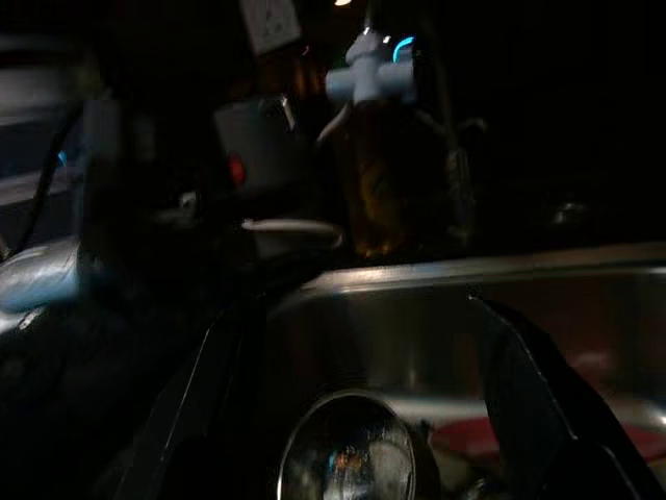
How far is it from the spot at x=477, y=468 over to the larger bowl near x=348, y=453, in inches? Just the number. 5.3
Say whether the larger bowl near x=348, y=453 is located less than 8.2 inches from the camera that shot this. (yes/no) no
Tell me how far into the scene the spot at x=617, y=276 sits, measured from the camera. In inches, please. Just the number. 16.8
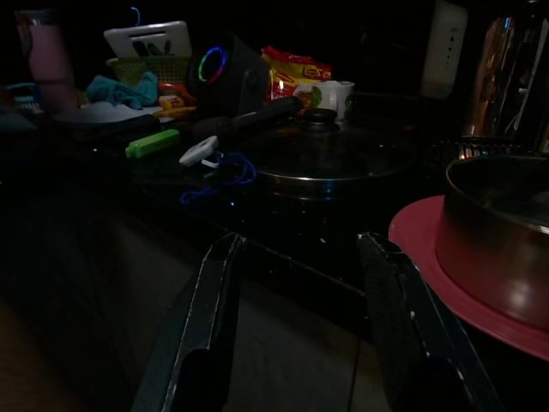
How far is it from the spot at x=484, y=102 over to the bowl near x=497, y=223, in inches? Just the number. 12.1
Say whether the spot at x=449, y=279 is located less than 20 inches from the camera that shot this. (yes/no) yes
Tell me how far into the scene the spot at x=286, y=115 sits, measured from the camera. In inches, please. Just the number. 24.3
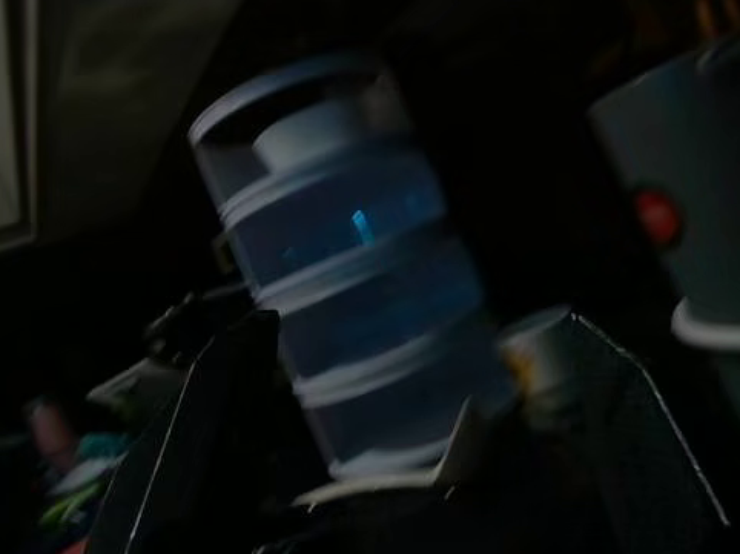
How far is it from the spot at x=278, y=280 over to the stacked blue container near x=343, y=278, in inches? Just the number. 2.8
Say whether the stacked blue container near x=343, y=278 is located less than 15 inches from the camera that shot this. (yes/no) no
Tell me how far into the scene the spot at x=278, y=280 sits, measured from the camera. In inches, please. Just the number. 24.5
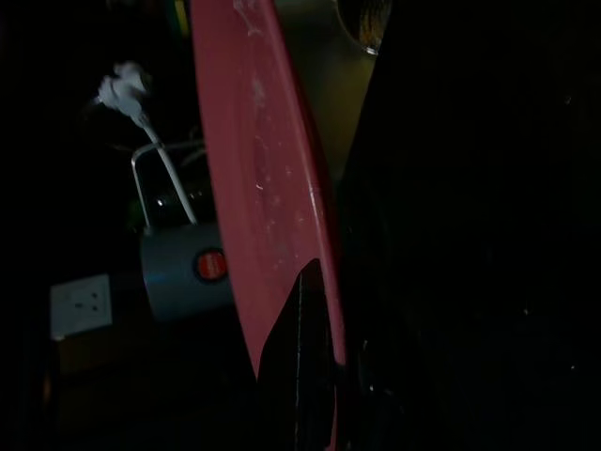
How far is it from the spot at x=307, y=150 over to the plate near x=254, y=188, in inches? Just the number. 5.3
Say whether the plate near x=254, y=188 is located less than 6 inches from the camera that shot this. (yes/no) no
Tell me how far into the scene the spot at x=300, y=131 sits, measured from the camera. In inches, please. Just the number. 2.9
